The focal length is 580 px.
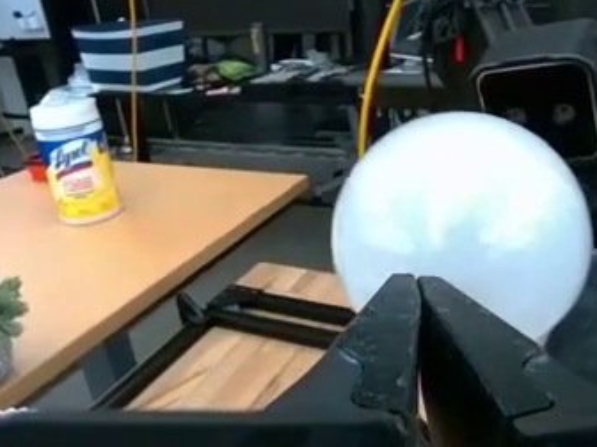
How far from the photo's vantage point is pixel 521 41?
0.22 m

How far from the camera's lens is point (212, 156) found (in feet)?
11.64

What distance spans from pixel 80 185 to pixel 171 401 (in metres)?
0.49

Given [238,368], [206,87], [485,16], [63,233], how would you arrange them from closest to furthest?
[485,16] < [238,368] < [63,233] < [206,87]

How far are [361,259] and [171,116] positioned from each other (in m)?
3.83

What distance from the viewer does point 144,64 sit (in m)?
2.31

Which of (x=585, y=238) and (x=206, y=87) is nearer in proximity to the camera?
(x=585, y=238)

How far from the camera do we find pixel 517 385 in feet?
0.20

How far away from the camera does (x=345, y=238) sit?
0.13 metres

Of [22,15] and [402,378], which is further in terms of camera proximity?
[22,15]

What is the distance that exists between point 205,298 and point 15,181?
2.209 feet

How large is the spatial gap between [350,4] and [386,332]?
3.33 m

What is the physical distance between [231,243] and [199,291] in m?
0.12

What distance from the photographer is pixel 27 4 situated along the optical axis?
364.3cm

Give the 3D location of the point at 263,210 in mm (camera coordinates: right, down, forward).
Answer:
(-61, -25, 1072)

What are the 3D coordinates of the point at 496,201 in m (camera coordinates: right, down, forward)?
(0.045, -0.005, 0.126)

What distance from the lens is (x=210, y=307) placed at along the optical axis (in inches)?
33.80

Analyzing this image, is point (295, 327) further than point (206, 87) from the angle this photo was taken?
No

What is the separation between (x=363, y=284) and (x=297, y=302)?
0.72m

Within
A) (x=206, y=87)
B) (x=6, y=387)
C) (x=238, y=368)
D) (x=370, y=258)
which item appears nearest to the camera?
(x=370, y=258)

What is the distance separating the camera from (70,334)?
73.7 centimetres

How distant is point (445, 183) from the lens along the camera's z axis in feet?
0.42

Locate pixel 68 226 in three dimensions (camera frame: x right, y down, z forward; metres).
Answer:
(-0.408, 0.004, 1.071)
